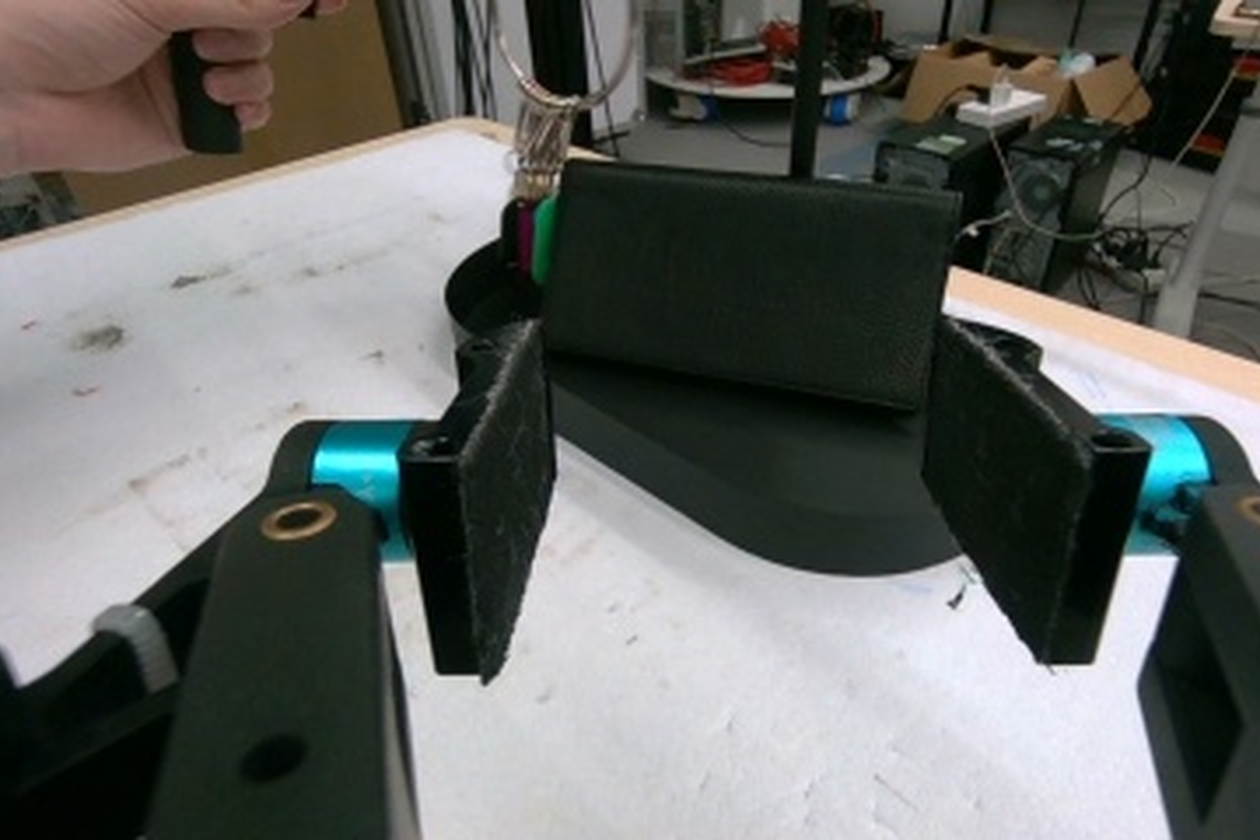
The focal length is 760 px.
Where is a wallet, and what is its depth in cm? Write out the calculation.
Pixel: (747, 278)
Endpoints: (554, 239), (940, 304)
Size in pixels = sqrt((940 - 554)^2 + (304 - 239)^2) = 391 px
Actual size ≈ 18.2 cm
Depth = focal length * actual size / size in pixels = 760 * 18.2 / 391 = 35.4 cm
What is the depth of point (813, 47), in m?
0.318
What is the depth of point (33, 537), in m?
0.289
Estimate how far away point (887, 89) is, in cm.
299.4
